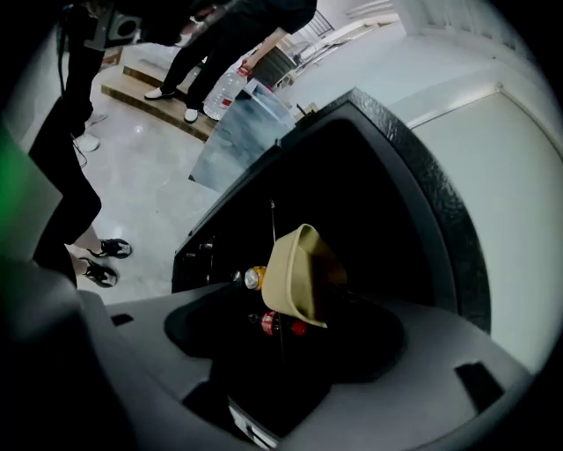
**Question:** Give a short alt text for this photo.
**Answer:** Gripper view of a tan container over a black surface

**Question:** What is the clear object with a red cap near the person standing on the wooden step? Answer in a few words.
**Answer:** A plastic bottle

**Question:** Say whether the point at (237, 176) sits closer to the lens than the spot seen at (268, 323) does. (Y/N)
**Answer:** N.

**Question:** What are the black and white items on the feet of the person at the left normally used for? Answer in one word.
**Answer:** Walking

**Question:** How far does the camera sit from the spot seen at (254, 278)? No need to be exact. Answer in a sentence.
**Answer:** I'd estimate 0.31 metres.

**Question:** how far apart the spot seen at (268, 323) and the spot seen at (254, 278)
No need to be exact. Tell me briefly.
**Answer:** Approximately 0.11 metres.

